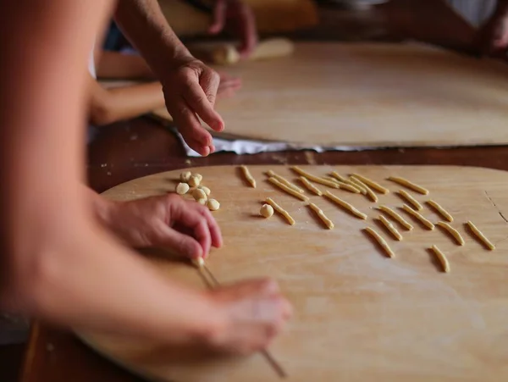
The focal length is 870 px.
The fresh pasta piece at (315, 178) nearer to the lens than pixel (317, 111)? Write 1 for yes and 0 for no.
1
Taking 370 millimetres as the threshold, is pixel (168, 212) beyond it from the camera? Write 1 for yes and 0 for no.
1
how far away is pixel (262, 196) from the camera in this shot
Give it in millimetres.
969 millimetres
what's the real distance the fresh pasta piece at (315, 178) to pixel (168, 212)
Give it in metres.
0.225 metres
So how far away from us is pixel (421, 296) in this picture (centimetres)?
82.3 centimetres
